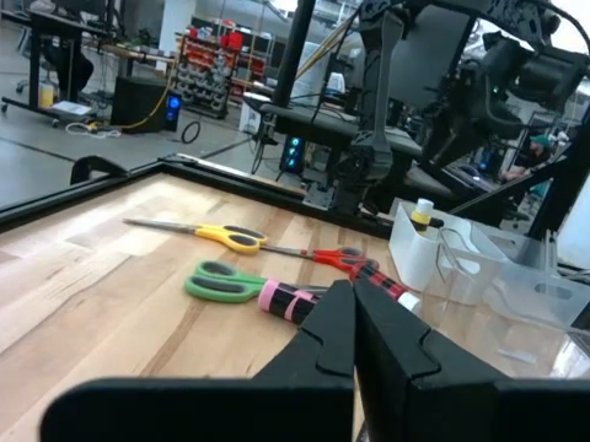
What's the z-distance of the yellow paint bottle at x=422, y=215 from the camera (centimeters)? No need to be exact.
66 cm
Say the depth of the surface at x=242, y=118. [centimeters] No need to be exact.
486 cm
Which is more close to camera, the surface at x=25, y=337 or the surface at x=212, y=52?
the surface at x=25, y=337
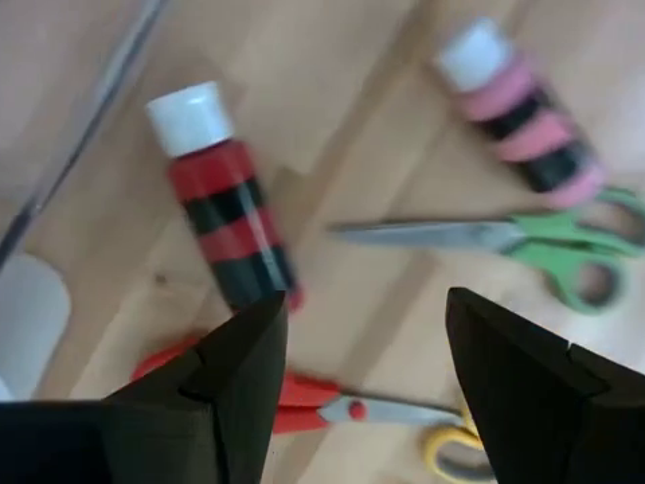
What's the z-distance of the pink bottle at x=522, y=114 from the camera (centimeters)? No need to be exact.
18 cm
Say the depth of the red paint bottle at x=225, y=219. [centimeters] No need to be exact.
17 cm
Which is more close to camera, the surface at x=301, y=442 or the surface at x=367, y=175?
the surface at x=367, y=175
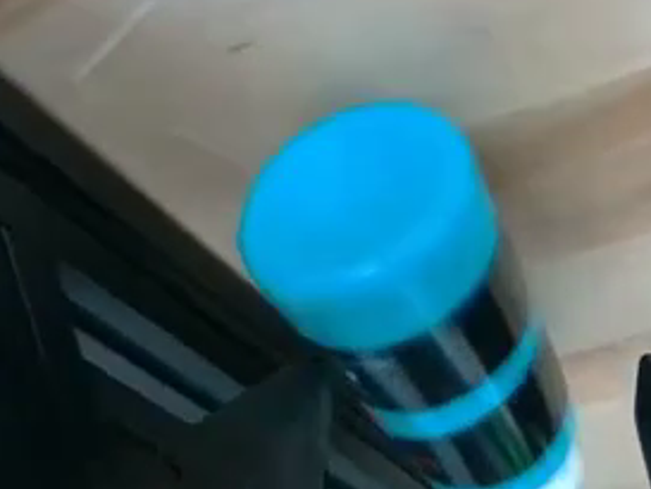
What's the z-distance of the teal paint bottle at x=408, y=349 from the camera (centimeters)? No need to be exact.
9 cm
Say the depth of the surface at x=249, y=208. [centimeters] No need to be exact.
10 cm
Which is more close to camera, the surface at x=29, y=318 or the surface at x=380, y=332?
the surface at x=380, y=332
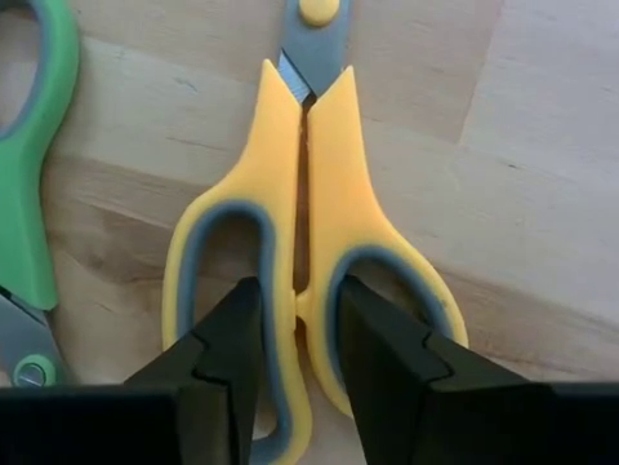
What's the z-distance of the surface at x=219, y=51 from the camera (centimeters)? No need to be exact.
11 cm
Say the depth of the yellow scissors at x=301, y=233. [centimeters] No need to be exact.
11 cm
